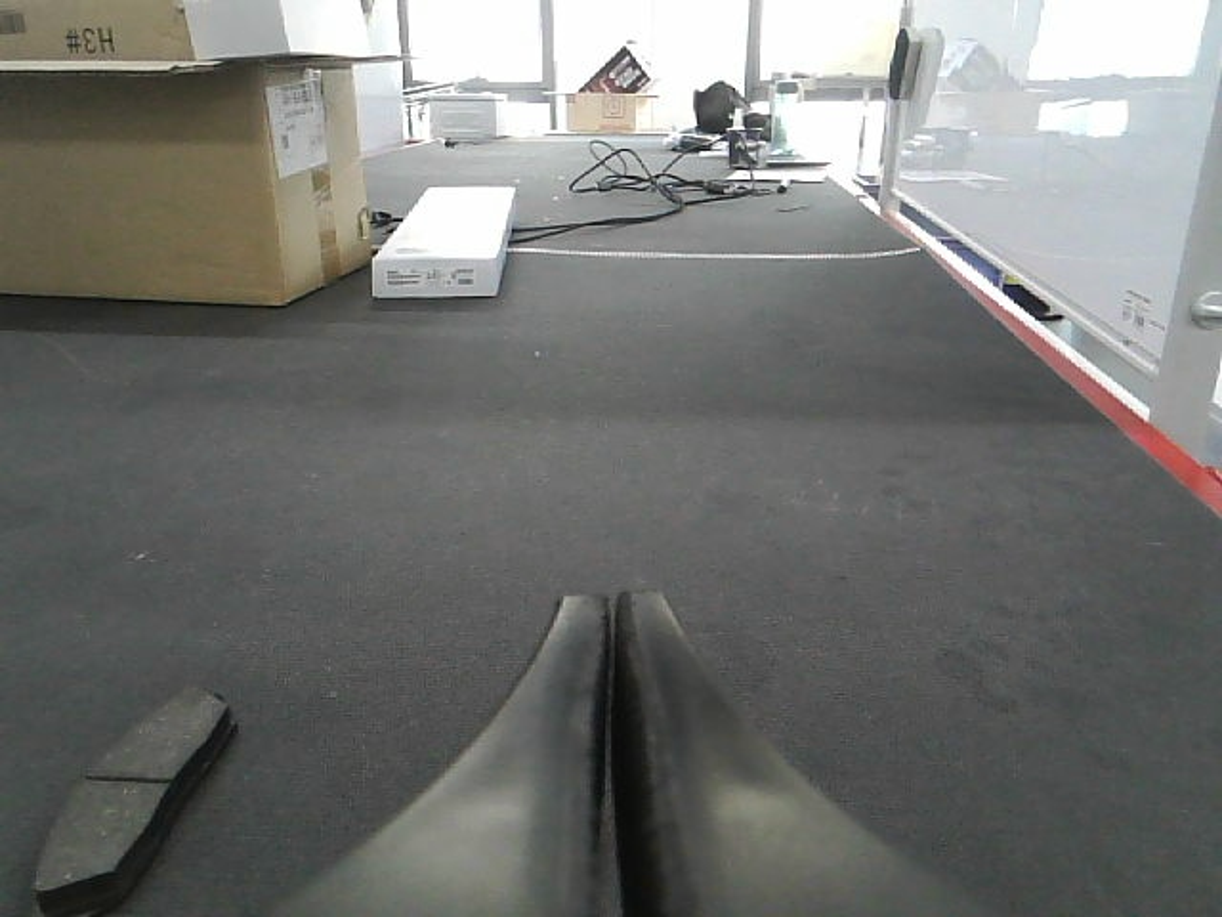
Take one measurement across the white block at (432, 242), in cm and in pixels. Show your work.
Real size ≈ 14.4 cm
Edges: (386, 242), (506, 242)
Size in the image = 506 - 386 = 120 px
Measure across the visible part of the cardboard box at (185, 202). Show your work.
Real size ≈ 24.4 cm
Edges: (185, 65), (185, 300)
Size in the image = 300 - 65 = 235 px
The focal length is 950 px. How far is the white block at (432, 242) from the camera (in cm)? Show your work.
Depth = focal length · real size / size in the image = 950 · 14.4 / 120 = 114.0 cm
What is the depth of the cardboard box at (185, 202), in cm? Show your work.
Depth = focal length · real size / size in the image = 950 · 24.4 / 235 = 98.6 cm
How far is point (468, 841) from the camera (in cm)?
7.2
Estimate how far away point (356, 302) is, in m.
1.054
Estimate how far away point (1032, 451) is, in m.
0.661
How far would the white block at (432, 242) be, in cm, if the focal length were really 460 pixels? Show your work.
Depth = focal length · real size / size in the image = 460 · 14.4 / 120 = 55.2 cm
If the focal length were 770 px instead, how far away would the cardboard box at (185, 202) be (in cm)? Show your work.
Depth = focal length · real size / size in the image = 770 · 24.4 / 235 = 79.9 cm
